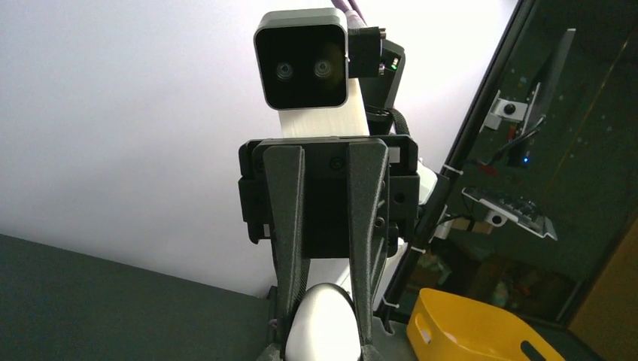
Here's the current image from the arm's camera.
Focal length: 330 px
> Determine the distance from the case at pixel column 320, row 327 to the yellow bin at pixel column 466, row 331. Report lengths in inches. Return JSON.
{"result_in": 34.8}
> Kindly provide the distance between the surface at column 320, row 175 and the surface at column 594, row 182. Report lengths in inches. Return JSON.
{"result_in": 135.9}
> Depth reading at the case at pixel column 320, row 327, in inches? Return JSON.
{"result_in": 4.0}
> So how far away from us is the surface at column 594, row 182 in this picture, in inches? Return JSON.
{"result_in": 107.7}
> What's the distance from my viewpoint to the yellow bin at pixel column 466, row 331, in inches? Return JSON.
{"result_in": 32.8}
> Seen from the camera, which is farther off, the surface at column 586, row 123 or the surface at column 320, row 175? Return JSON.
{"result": "surface at column 586, row 123"}
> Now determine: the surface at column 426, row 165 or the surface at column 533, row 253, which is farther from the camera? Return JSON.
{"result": "surface at column 533, row 253"}
